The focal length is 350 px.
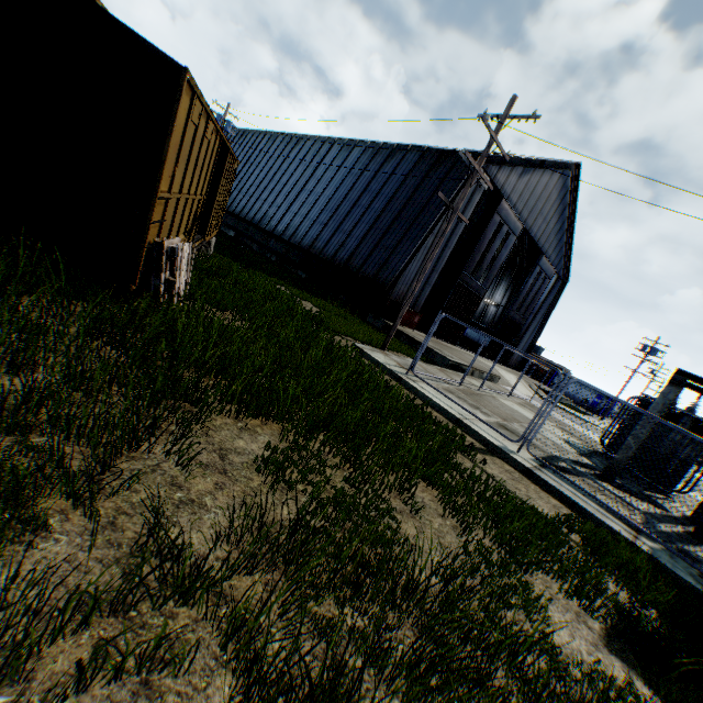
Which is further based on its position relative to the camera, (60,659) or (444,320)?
(444,320)

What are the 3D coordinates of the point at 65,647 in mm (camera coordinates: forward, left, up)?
(1691, 1377, -1424)

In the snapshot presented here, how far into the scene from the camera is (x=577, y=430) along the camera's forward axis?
18.7 m

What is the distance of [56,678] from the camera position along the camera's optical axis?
1.58 metres

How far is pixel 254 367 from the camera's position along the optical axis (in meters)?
5.07

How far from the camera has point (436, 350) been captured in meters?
17.3

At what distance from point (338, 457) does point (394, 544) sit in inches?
53.9

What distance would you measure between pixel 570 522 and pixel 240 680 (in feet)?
19.7

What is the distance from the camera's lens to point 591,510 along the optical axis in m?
6.95

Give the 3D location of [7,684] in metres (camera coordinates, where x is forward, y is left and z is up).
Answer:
(1.50, 1.47, -1.42)

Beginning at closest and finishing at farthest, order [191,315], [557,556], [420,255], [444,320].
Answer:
[557,556], [191,315], [420,255], [444,320]

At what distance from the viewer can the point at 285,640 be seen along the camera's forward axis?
2186 millimetres

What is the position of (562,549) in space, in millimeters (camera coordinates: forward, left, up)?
(5160, -3104, -2911)

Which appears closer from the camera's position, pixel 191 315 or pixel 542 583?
pixel 542 583

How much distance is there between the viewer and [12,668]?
154 cm

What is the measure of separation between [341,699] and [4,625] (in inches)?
66.1

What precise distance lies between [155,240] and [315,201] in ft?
79.9

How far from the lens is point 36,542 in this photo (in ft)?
6.73

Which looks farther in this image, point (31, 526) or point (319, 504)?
point (319, 504)

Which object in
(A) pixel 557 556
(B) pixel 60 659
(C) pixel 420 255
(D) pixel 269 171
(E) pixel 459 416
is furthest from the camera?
(D) pixel 269 171

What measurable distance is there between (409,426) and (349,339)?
21.9 ft

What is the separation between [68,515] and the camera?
2275 millimetres

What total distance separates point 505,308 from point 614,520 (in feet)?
124
